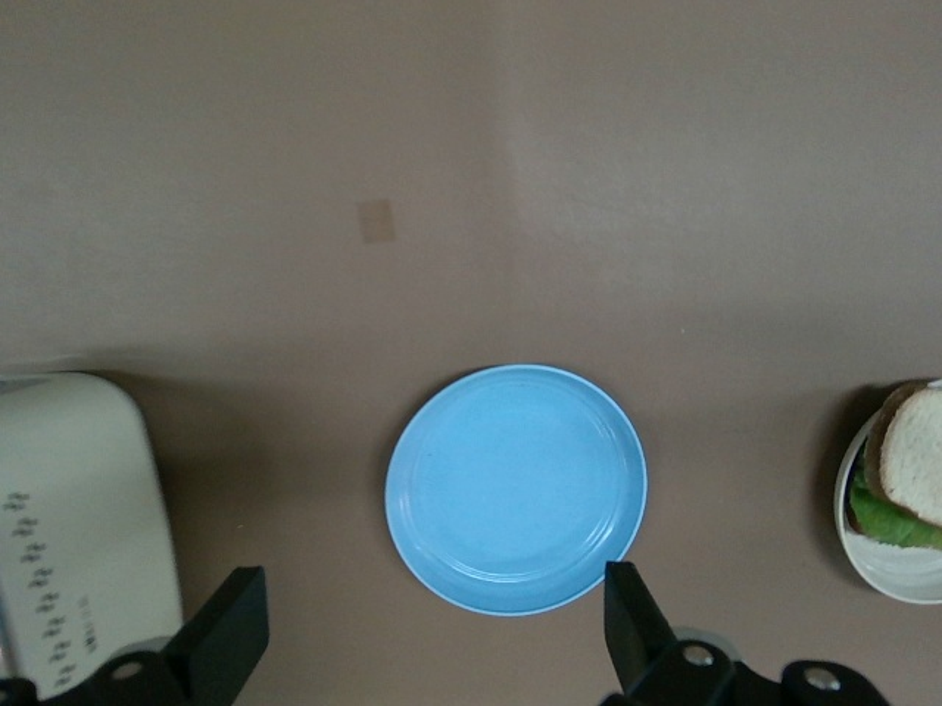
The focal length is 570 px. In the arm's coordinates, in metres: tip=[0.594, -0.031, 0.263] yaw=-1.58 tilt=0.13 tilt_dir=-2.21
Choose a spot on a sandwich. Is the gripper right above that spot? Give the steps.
Sandwich: at (916, 468)
Going straight down, the gripper lands at: (424, 384)
Gap right in the picture ≈ 0.377 m
Gap up in the picture ≈ -0.075 m
Picture right, in the arm's axes = (cos(yaw), sin(yaw)) = (cos(-1.58), sin(-1.58)) = (-0.009, -1.000)
Picture up, in the arm's axes = (-sin(yaw), cos(yaw)) = (1.000, -0.009)
Move = gap right × picture right + gap up × picture up = 0.377 × (-0.009, -1.000) + (-0.075) × (1.000, -0.009) = (-0.078, -0.376) m
Target = tip + move = (0.594, -0.031) + (-0.078, -0.376) = (0.516, -0.407) m
Distance to move = √((-0.078)² + (-0.376)²) = 0.384 m
Lined up (within 0.02 m)? 0.384 ≥ 0.02, so no
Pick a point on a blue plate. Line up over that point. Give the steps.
Blue plate: at (515, 487)
Going straight down, the gripper lands at: (424, 384)
Gap right in the picture ≈ 0.068 m
Gap up in the picture ≈ -0.083 m
Picture right, in the arm's axes = (cos(yaw), sin(yaw)) = (cos(-1.58), sin(-1.58)) = (-0.009, -1.000)
Picture up, in the arm's axes = (-sin(yaw), cos(yaw)) = (1.000, -0.009)
Move = gap right × picture right + gap up × picture up = 0.068 × (-0.009, -1.000) + (-0.083) × (1.000, -0.009) = (-0.084, -0.067) m
Target = tip + move = (0.594, -0.031) + (-0.084, -0.067) = (0.510, -0.098) m
Distance to move = √((-0.084)² + (-0.067)²) = 0.107 m
Lined up to begin with (within 0.02 m)? 0.107 ≥ 0.02, so no
